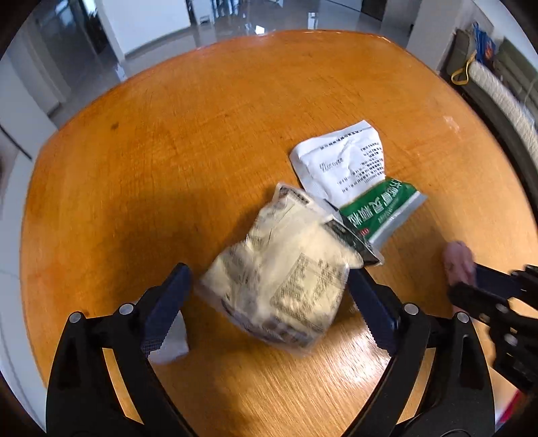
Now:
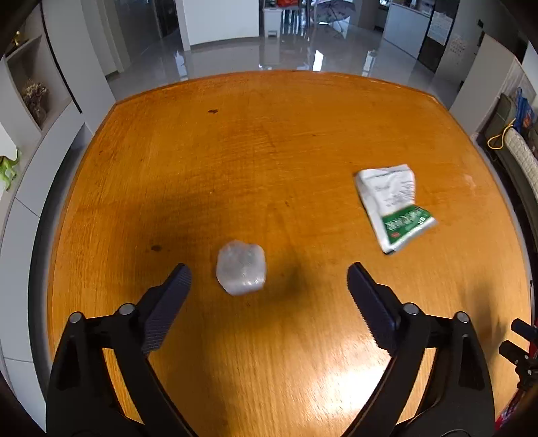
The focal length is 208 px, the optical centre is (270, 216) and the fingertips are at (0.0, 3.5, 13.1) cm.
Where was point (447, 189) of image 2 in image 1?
[426, 141]
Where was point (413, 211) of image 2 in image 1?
[387, 192]
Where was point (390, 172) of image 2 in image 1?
[341, 137]
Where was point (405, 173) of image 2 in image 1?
[366, 134]
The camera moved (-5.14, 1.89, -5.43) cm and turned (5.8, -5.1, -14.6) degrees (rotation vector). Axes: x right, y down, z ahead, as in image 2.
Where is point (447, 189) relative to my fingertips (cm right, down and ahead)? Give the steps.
In image 1: (426, 141)
Lens distortion: too large to triangulate
Depth ≈ 20.4 cm
Right of the camera ≈ 24.1 cm
Down from the camera ≈ -3.7 cm
From the fingertips = (right, down, depth) − fingertips = (24.1, -3.7, 20.4) − (0.0, 3.5, 13.1) = (24.1, -7.2, 7.3) cm
Would the fingertips close on that exact spot? no
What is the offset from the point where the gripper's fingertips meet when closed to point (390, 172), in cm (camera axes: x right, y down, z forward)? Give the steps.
In image 1: (341, 137)
Lens distortion: too large to triangulate
Depth ≈ 18.7 cm
Right of the camera ≈ 12.5 cm
Down from the camera ≈ -4.6 cm
From the fingertips = (right, down, depth) − fingertips = (12.5, -4.6, 18.7) − (0.0, 3.5, 13.1) = (12.5, -8.1, 5.6) cm
Would the fingertips close on that exact spot? no
